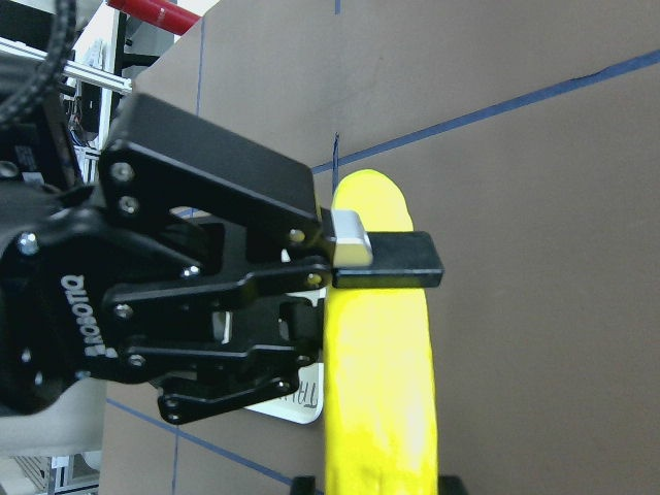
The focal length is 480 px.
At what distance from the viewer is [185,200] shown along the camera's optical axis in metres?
0.12

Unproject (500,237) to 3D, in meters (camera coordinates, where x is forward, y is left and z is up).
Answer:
(0.422, -0.150, 0.007)

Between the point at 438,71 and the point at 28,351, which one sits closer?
the point at 28,351

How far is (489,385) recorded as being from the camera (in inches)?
16.30

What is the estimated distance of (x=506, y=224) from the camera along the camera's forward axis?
41.9cm

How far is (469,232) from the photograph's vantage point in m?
0.45

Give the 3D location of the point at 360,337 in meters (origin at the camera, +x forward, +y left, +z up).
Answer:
(0.149, -0.009, -0.029)

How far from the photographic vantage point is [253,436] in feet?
2.18

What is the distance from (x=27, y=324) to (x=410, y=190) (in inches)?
16.29

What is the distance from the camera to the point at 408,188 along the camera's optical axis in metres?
0.51

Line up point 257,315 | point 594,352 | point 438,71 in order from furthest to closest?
point 438,71 → point 594,352 → point 257,315

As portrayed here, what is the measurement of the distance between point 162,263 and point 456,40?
1.447 feet

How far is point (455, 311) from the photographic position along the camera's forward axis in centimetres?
44.8

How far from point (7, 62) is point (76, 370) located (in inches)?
4.20

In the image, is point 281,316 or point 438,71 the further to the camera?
point 438,71

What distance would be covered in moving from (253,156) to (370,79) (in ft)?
1.55

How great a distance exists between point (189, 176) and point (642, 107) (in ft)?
1.19

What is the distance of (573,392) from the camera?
0.36m

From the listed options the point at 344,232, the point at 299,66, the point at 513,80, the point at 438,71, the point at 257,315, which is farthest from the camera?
the point at 299,66

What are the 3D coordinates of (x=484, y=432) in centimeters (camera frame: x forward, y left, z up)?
(41.3, -13.2, -16.2)

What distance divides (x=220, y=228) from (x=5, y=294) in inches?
2.45

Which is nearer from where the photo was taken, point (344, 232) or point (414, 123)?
point (344, 232)

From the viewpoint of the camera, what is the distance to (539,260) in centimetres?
39.3
